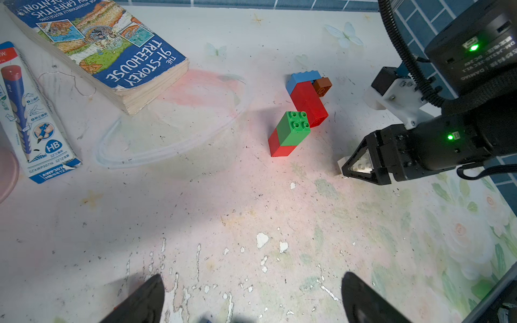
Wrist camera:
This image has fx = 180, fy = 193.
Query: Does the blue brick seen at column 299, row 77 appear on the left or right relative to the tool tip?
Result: right
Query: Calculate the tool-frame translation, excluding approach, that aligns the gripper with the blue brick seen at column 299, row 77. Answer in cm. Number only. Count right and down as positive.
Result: [9, -8]
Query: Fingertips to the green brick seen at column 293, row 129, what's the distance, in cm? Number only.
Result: 20
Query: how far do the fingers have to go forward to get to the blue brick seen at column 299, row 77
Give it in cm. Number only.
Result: 33
